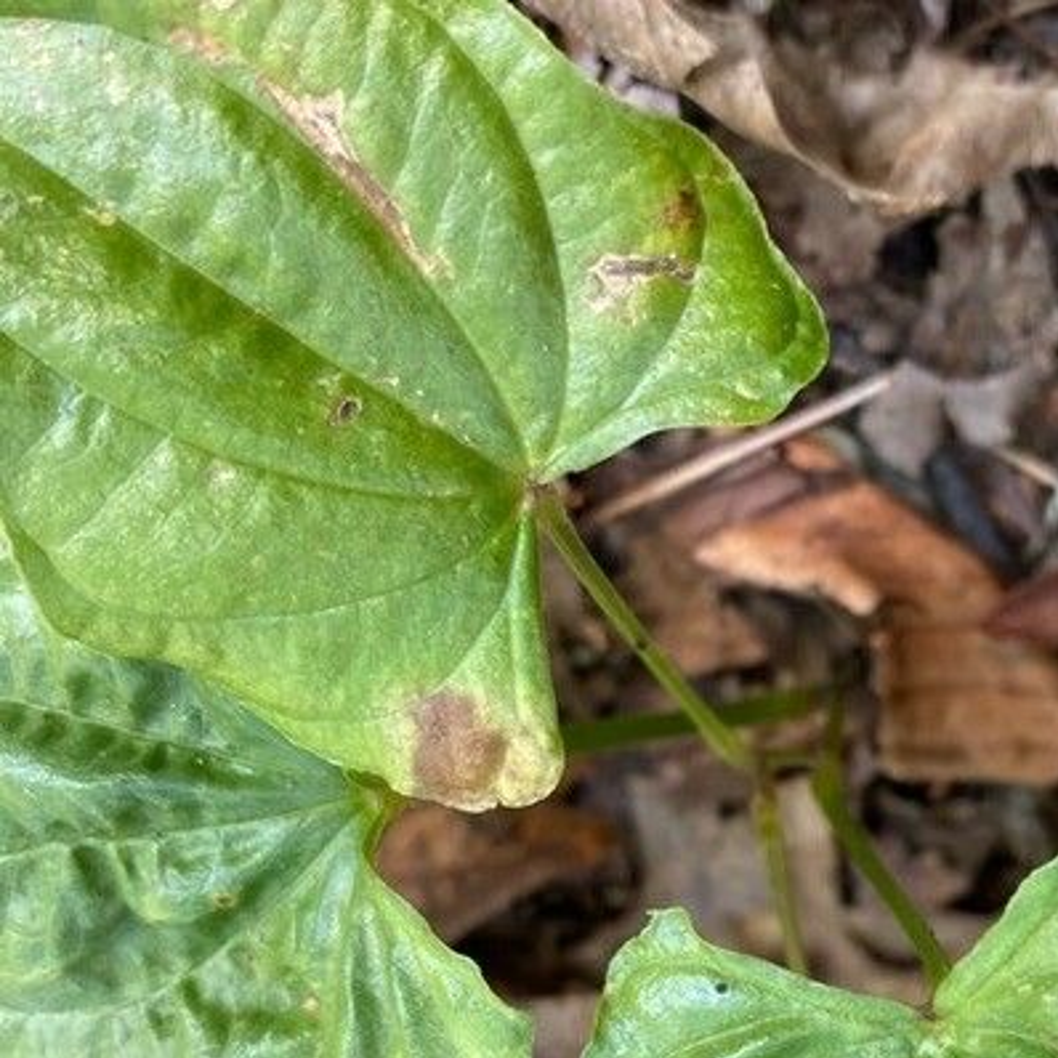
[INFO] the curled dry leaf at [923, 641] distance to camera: 40 cm
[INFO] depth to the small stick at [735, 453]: 40 cm
